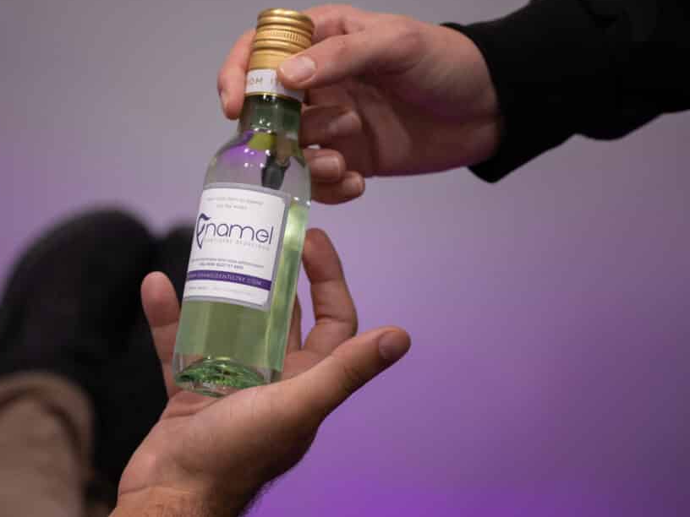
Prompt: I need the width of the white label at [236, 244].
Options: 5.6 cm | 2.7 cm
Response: 5.6 cm

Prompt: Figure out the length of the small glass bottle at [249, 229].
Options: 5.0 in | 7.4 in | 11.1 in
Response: 7.4 in

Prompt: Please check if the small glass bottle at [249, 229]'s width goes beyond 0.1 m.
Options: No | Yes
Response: No

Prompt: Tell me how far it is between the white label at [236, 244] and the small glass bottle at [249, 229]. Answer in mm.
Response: 9 mm

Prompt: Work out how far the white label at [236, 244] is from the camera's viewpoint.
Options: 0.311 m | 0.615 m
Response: 0.615 m

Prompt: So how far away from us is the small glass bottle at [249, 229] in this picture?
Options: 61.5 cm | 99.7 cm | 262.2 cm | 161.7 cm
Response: 61.5 cm

